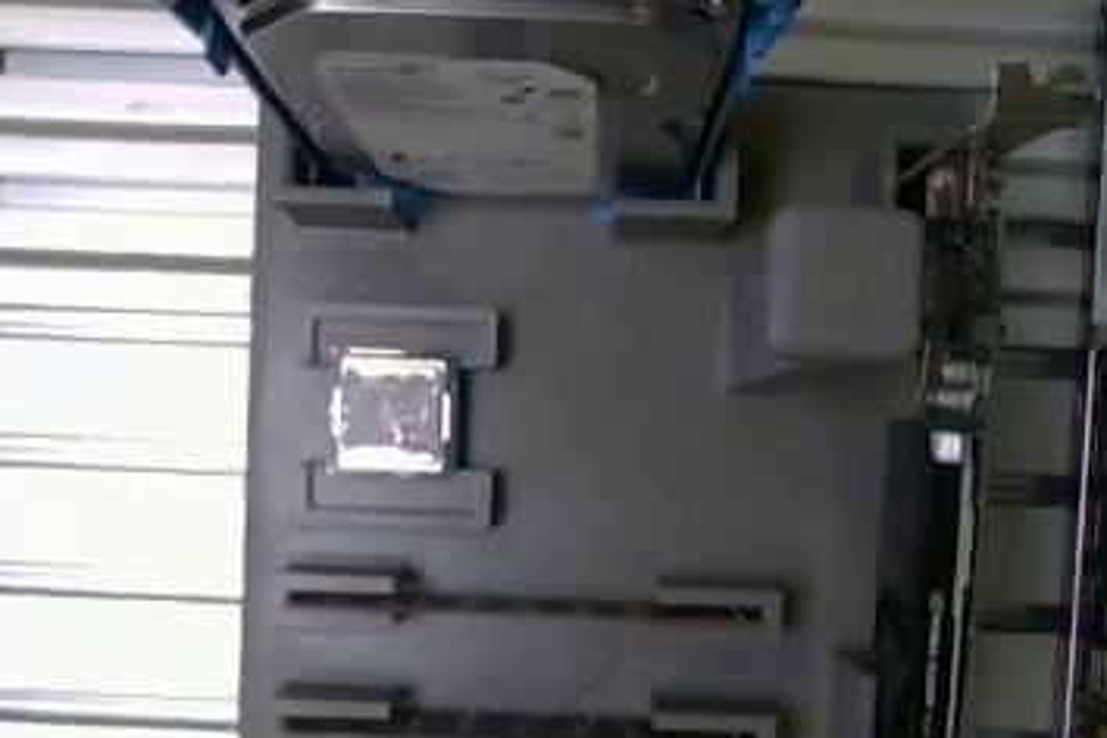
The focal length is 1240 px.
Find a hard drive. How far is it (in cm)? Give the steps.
Pixel: (439, 51)
Edge pixels: (201, 39), (747, 71)
Apparent size = √((747 − 201)² + (71 − 39)²) = 547 px
True size ≈ 10.9 cm
Distance from the camera = focal length × true size ÷ apparent size = 1240 × 10.9 ÷ 547 = 24.7 cm
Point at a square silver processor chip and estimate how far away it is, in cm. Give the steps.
Pixel: (392, 395)
Edge pixels: (333, 412), (454, 412)
Apparent size = 454 − 333 = 121 px
True size ≈ 3.5 cm
Distance from the camera = focal length × true size ÷ apparent size = 1240 × 3.5 ÷ 121 = 35.9 cm
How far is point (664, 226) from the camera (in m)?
0.35
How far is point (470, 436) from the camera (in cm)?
37.0
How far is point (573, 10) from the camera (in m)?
0.23
